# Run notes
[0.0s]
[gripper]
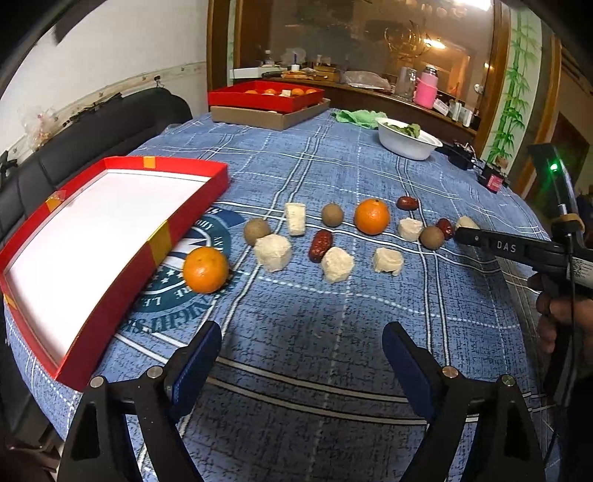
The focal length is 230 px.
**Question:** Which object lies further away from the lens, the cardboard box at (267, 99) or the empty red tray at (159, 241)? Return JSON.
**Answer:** {"answer": "cardboard box"}

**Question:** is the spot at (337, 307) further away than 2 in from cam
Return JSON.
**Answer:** {"answer": true}

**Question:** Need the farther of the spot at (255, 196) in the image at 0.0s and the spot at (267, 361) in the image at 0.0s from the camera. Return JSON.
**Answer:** {"answer": "spot at (255, 196) in the image at 0.0s"}

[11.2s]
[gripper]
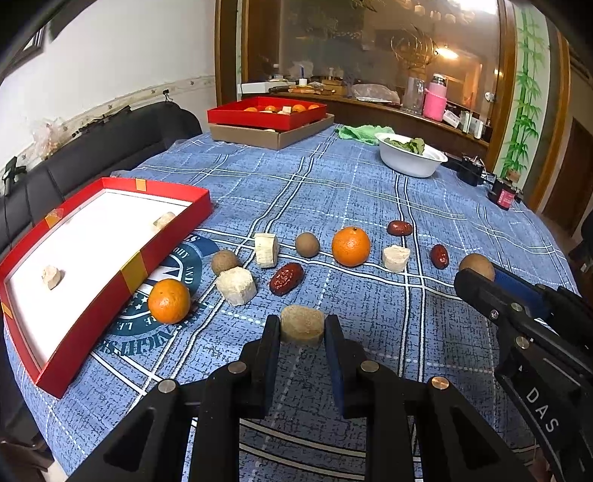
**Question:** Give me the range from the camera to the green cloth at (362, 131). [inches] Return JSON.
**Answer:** {"answer_in": 21.3}

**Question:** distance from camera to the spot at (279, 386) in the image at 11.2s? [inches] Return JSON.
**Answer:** {"answer_in": 4.7}

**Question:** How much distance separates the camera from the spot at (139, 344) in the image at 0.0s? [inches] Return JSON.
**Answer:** {"answer_in": 4.7}

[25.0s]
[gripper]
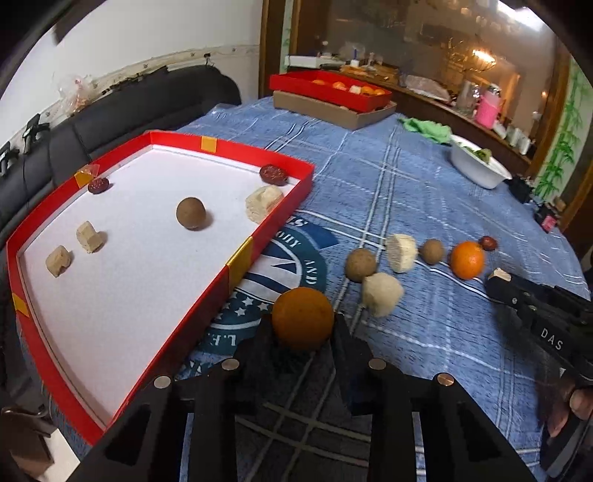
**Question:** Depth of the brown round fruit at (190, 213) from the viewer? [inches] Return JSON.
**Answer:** {"answer_in": 5.9}

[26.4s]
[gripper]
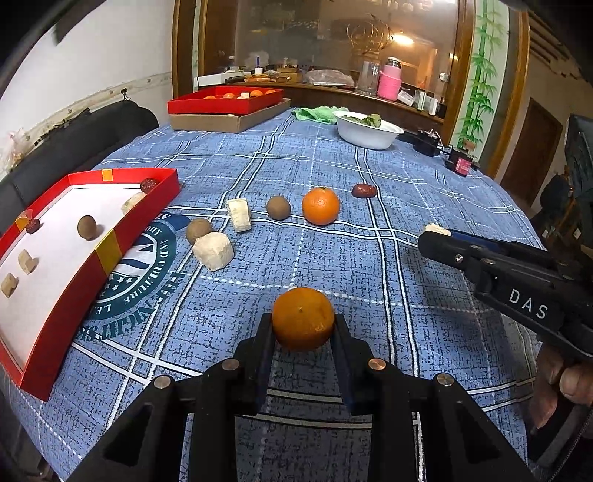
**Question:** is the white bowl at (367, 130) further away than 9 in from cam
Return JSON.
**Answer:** {"answer": true}

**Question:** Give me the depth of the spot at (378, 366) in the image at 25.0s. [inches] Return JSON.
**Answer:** {"answer_in": 2.9}

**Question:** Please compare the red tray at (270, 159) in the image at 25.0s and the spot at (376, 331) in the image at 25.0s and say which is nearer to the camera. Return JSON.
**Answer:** {"answer": "spot at (376, 331) in the image at 25.0s"}

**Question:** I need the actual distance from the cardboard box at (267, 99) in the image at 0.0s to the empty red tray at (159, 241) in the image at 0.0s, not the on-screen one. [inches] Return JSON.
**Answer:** {"answer_in": 16.6}

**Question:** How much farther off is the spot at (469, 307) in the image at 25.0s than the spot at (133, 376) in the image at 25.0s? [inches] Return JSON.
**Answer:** {"answer_in": 2.4}

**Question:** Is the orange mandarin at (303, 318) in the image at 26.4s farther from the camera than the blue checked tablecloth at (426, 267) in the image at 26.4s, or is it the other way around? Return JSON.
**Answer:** {"answer": "blue checked tablecloth"}

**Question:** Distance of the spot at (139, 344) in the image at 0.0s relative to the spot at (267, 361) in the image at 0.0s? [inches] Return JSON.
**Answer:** {"answer_in": 3.5}

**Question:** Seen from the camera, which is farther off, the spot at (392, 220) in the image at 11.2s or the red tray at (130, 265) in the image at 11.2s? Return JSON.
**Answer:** {"answer": "spot at (392, 220) in the image at 11.2s"}

